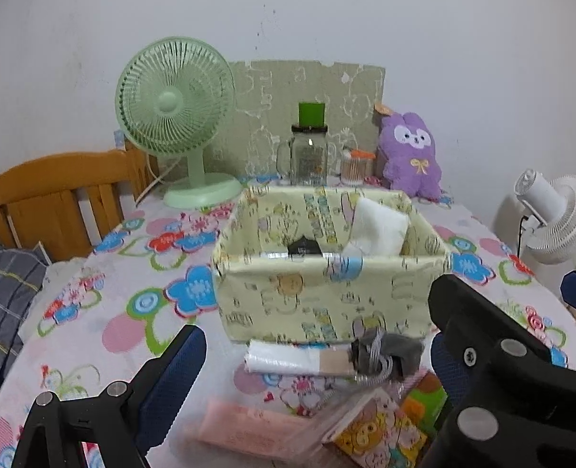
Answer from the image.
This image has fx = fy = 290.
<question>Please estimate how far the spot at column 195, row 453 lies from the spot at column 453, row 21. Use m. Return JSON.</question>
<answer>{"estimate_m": 0.919}</answer>
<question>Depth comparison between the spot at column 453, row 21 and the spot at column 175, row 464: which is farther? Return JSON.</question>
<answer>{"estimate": "spot at column 453, row 21"}</answer>
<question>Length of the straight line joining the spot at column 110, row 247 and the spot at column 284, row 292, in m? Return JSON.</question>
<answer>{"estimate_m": 0.357}</answer>
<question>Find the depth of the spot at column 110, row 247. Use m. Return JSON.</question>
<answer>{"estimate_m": 0.425}</answer>
